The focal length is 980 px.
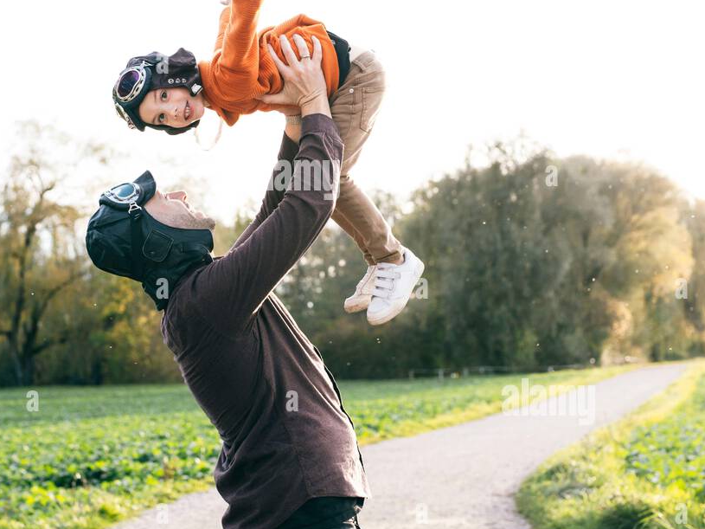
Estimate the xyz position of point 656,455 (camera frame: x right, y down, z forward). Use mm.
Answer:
(3651, 2296, 12188)

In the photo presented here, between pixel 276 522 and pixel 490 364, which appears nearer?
pixel 276 522

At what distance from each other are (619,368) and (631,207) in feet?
27.7

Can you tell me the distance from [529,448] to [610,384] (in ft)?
59.8

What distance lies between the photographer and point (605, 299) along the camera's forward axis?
45.2 metres

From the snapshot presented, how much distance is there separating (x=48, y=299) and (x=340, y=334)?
1326 centimetres

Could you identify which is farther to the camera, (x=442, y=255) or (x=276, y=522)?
(x=442, y=255)

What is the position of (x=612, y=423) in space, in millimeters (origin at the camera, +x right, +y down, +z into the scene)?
(4359, 2671, 16959)

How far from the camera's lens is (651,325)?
4873 centimetres

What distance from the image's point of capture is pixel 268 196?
271cm

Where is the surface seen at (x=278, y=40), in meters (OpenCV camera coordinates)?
(-0.20, -0.60, 2.61)

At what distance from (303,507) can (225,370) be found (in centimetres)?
39

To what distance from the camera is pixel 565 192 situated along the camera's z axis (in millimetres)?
46453

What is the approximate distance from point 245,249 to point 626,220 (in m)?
48.6

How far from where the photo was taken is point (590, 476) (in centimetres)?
1085

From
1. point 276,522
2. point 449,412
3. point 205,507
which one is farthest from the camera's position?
point 449,412

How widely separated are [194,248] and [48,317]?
45159 millimetres

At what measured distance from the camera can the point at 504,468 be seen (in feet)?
44.6

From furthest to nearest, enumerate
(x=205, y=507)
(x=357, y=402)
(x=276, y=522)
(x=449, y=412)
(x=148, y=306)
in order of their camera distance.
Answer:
(x=148, y=306) > (x=357, y=402) > (x=449, y=412) > (x=205, y=507) > (x=276, y=522)

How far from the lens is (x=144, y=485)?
12.1 metres

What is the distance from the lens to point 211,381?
2.50 m

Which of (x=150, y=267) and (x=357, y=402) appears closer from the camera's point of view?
(x=150, y=267)

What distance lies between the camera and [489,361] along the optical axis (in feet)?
146
